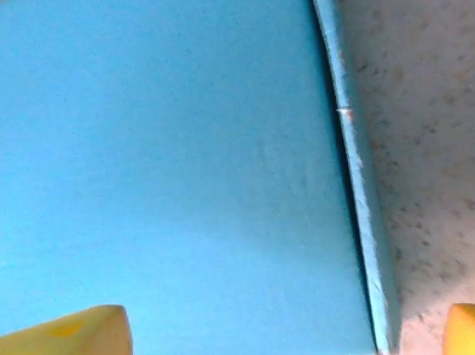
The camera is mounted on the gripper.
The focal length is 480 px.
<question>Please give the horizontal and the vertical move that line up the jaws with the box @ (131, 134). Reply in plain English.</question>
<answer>0.047 meters to the left and 0.014 meters up to line up with the box @ (131, 134).</answer>
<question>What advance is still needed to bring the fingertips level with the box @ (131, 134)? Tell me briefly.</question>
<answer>Estimated 0.063 meters.</answer>
